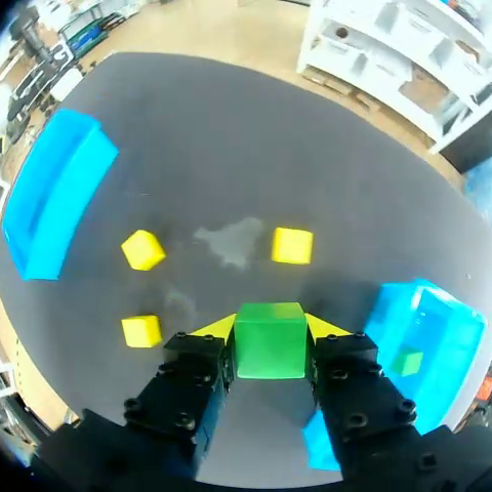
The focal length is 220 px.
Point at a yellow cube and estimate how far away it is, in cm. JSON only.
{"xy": [293, 243], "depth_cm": 20.1}
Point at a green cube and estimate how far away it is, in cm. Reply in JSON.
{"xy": [407, 363], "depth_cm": 19.0}
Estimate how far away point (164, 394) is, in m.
0.050
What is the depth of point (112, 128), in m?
0.240
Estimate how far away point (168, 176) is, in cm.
23.4
